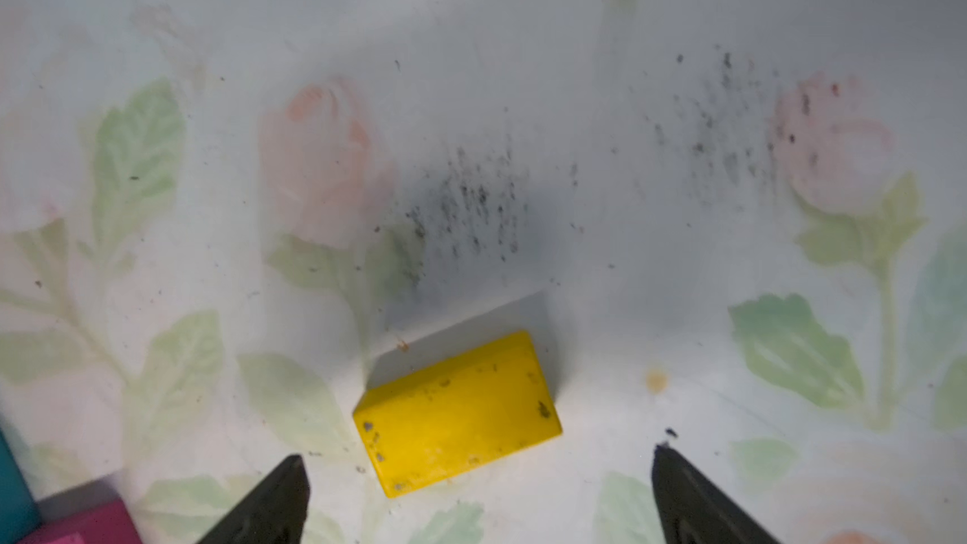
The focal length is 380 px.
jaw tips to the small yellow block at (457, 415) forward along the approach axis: 19 millimeters.
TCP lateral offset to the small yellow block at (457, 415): 4 millimeters left.
